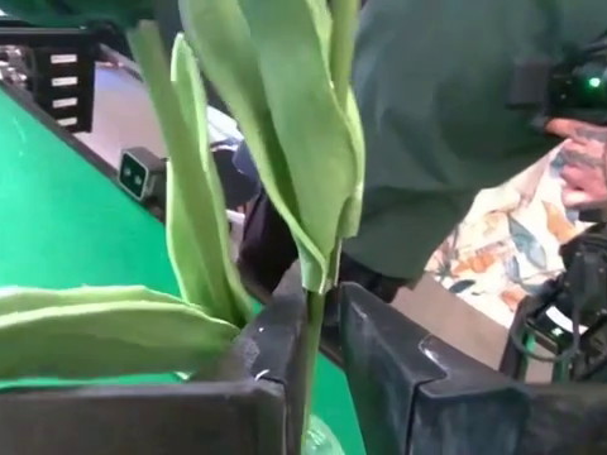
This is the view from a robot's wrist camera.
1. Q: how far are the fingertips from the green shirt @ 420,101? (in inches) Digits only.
17.0
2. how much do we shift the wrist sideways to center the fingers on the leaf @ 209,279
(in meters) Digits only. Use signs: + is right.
-0.027
